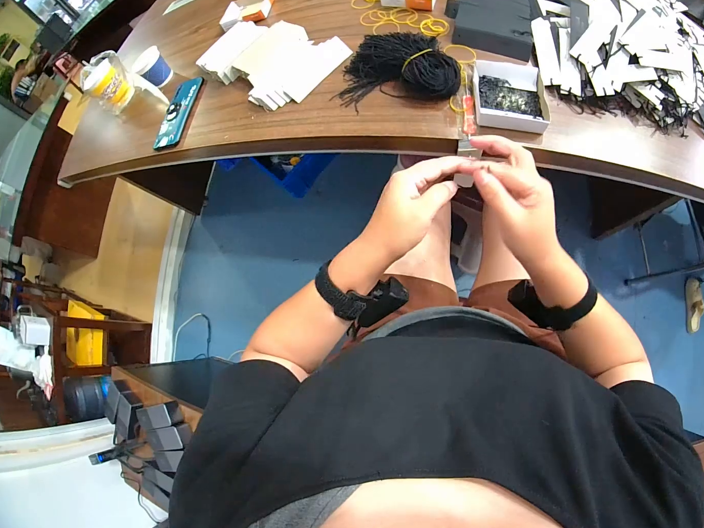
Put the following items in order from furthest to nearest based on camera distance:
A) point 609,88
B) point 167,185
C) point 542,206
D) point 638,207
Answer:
point 167,185 > point 638,207 > point 609,88 > point 542,206

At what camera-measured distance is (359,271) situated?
0.308 metres

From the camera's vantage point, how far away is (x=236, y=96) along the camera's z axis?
467 mm

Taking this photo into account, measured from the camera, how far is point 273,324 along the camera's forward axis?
0.352 meters

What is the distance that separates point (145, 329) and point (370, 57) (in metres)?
1.460

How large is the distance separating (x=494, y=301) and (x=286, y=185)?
0.941m

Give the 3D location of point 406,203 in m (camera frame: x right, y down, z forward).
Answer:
(0.048, -0.054, 0.278)

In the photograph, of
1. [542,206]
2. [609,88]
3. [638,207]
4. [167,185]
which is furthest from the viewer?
[167,185]

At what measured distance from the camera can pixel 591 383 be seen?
191 mm

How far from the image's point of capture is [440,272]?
0.524 meters

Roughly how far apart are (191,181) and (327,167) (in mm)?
607

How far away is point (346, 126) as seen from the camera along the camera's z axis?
1.329 feet

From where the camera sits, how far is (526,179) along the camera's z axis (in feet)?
0.811

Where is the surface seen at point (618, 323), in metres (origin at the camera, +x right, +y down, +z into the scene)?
(0.302, 0.072, 0.263)

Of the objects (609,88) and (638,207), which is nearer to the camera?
(609,88)

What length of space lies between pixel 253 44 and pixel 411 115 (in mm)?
331

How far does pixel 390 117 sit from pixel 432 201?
0.189m

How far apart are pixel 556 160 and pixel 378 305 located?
0.311 m

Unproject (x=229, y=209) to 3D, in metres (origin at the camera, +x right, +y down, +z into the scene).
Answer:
(-0.526, -0.225, 1.269)

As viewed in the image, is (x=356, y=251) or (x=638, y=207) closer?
(x=356, y=251)

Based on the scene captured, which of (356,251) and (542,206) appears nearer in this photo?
(542,206)

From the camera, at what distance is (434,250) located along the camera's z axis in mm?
507

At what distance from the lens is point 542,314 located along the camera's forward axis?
31.0cm
